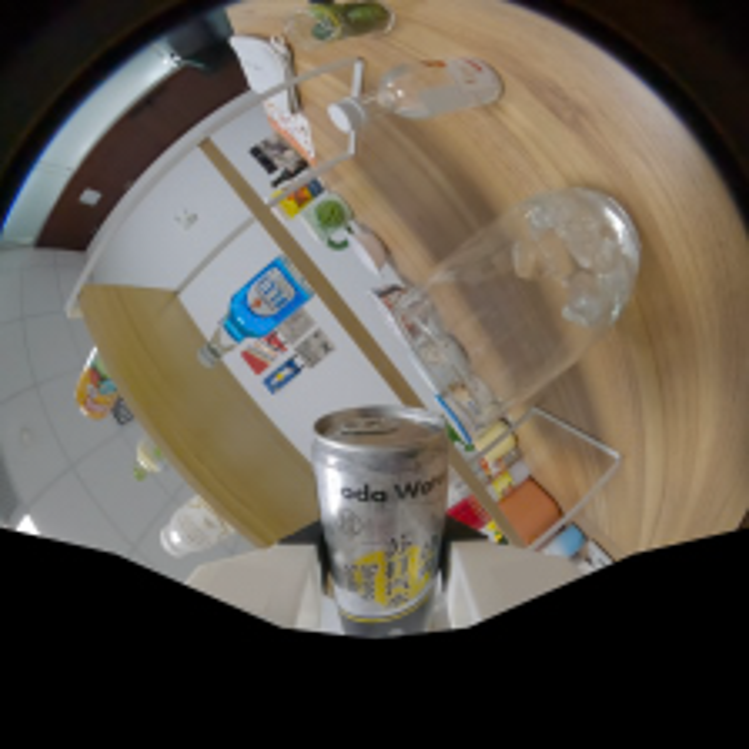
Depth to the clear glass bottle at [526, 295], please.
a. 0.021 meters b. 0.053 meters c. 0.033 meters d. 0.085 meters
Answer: d
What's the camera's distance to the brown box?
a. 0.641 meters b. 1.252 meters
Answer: a
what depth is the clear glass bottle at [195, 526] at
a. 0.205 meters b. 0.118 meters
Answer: a
